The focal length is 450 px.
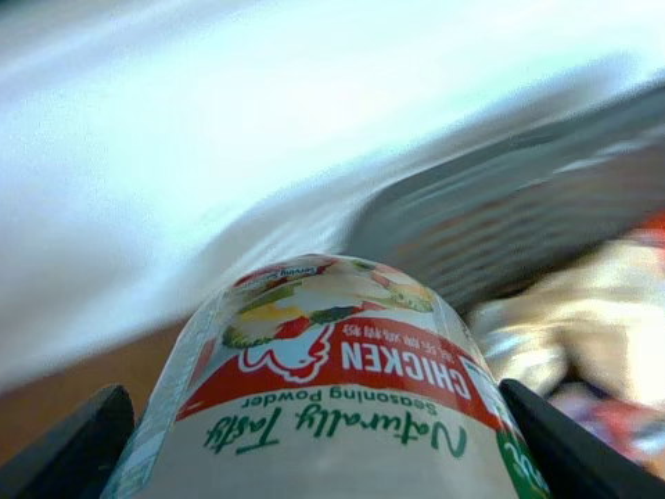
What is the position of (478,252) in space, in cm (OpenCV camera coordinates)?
(12.1, 0.3, 37.2)

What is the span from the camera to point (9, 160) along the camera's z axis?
0.336 m

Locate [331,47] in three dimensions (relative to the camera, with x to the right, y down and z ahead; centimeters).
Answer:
(-0.1, -15.5, 34.6)

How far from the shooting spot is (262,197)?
0.458m

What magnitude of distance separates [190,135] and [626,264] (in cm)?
39.1

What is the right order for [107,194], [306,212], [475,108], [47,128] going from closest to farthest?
[47,128] → [107,194] → [475,108] → [306,212]

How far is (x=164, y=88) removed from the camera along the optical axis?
32.9cm

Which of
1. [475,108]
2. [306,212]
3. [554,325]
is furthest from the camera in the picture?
[306,212]

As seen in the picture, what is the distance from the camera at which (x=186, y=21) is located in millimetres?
296

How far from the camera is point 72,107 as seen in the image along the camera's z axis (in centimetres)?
31.8

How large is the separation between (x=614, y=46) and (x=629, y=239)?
0.192 meters

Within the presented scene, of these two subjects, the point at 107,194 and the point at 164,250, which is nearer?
the point at 107,194

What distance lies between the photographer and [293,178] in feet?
1.473

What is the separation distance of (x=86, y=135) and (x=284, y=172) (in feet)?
0.567

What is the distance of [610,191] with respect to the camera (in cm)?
38.3

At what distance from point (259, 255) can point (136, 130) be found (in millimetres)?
225

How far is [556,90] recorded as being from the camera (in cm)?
46.4

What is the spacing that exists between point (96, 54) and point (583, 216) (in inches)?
15.94

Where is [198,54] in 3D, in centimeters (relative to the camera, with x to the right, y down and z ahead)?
(-9.4, -13.8, 31.7)

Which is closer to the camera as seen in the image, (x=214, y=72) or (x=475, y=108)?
(x=214, y=72)

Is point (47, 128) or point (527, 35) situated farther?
point (527, 35)

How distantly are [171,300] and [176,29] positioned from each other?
348 mm

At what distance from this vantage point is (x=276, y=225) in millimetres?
504
